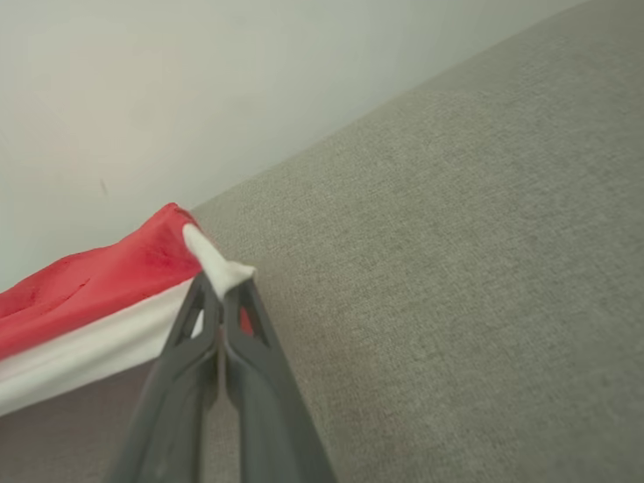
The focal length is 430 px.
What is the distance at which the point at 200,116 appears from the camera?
16.75 inches

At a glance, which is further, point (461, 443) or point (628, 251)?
point (628, 251)

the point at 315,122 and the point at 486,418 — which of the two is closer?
the point at 486,418

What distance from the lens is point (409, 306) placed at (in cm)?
20.7

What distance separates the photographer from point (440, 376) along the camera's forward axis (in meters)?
0.18

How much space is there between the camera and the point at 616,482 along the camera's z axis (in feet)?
0.44

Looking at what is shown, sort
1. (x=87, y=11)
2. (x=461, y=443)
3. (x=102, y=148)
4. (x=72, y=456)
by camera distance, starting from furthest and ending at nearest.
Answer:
(x=102, y=148) > (x=87, y=11) > (x=72, y=456) > (x=461, y=443)

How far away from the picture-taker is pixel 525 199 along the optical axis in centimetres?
23.6

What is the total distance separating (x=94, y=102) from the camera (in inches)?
15.62

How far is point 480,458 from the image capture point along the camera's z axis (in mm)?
150

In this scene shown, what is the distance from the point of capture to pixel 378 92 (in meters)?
0.45

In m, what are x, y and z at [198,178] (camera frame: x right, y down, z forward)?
(-0.135, -0.071, 0.463)

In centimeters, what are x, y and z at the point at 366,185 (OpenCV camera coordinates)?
(2.8, -3.6, 29.3)

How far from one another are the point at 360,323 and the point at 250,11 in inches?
12.26

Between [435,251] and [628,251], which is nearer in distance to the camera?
[628,251]

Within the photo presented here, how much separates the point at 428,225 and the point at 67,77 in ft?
1.17

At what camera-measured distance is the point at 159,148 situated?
1.427 feet

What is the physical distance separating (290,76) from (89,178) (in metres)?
0.24

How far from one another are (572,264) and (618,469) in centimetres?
8.5

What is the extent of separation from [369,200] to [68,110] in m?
0.32

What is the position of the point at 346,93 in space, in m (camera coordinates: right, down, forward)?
(0.022, -0.146, 0.445)

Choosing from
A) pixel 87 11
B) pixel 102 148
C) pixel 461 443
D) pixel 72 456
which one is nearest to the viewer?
pixel 461 443

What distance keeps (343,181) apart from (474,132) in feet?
0.28
